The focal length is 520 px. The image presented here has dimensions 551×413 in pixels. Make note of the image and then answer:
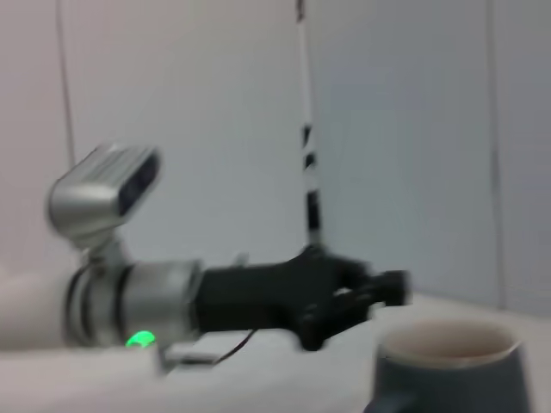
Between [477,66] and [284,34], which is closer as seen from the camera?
[477,66]

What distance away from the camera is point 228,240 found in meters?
0.890

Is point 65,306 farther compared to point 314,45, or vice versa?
point 314,45

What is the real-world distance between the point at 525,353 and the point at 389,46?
47.3cm

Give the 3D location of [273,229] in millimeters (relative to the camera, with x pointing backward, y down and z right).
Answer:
(-935, 39, -14)

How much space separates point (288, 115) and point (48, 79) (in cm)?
39.7

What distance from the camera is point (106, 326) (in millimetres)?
350

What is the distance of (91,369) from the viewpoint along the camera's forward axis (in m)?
0.581

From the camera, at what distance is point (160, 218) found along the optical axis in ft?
2.716

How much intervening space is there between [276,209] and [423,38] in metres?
0.380

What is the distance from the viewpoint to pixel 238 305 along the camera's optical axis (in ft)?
1.153

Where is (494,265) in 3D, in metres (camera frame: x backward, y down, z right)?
(-0.662, 0.073, 0.269)

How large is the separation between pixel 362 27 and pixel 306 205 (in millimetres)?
327

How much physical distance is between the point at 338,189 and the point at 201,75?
12.06 inches

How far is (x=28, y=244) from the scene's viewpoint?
0.738 m

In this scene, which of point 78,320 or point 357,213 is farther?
point 357,213

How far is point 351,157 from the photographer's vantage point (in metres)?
0.887

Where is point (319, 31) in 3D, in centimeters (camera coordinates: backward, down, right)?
(-92.3, -31.1, 6.8)

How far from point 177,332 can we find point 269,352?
0.243 metres

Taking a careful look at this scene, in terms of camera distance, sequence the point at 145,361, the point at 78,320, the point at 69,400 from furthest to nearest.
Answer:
the point at 145,361
the point at 69,400
the point at 78,320

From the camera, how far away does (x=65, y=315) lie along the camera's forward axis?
1.159 feet

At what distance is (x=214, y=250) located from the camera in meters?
0.877

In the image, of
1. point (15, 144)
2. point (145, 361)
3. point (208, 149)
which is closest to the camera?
point (145, 361)
